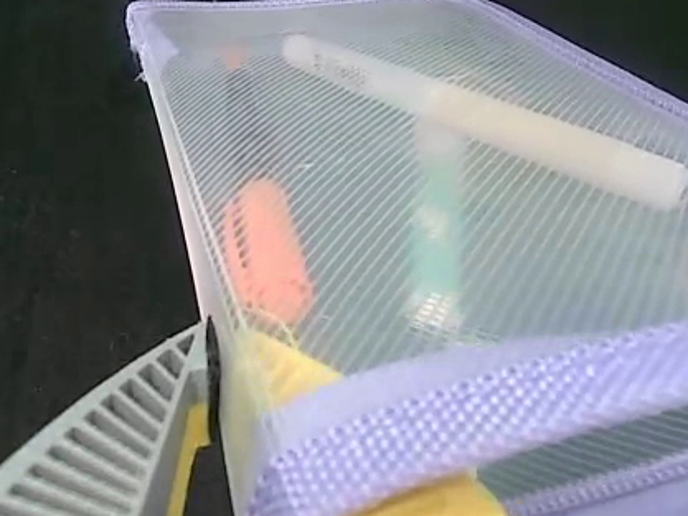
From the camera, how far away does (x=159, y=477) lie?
8.5 cm

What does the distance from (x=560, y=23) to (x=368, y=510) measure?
24.5 cm

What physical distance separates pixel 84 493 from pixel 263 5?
199mm

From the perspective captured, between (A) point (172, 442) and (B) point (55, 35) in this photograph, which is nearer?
(A) point (172, 442)

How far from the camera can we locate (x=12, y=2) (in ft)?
0.811

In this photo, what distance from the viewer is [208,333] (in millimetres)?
118

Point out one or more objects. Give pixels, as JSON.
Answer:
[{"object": "white pen", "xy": [500, 129]}]

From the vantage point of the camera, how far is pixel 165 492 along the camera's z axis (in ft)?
0.285

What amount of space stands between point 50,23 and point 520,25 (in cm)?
16.5

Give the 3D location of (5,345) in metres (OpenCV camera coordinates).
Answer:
(-0.119, 0.031, 0.260)

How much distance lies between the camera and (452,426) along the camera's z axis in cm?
8.0

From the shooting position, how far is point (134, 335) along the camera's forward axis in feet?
0.877

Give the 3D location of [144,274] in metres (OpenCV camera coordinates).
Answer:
(-0.071, 0.006, 0.265)

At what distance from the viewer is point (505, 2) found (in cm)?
27.5

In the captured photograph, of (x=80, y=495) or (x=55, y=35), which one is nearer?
(x=80, y=495)

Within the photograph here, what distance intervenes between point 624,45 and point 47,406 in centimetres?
24.9

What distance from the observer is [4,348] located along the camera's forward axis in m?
0.260
